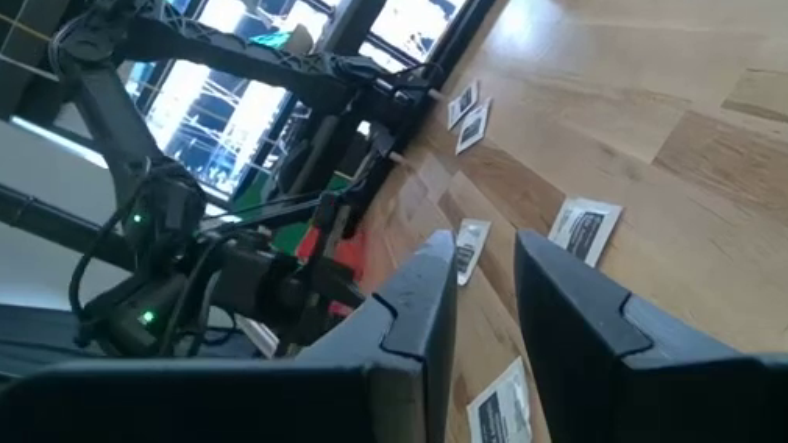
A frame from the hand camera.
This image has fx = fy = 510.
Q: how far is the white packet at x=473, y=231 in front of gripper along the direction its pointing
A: 30.2cm
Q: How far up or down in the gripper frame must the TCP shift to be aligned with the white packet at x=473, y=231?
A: down 15.7cm
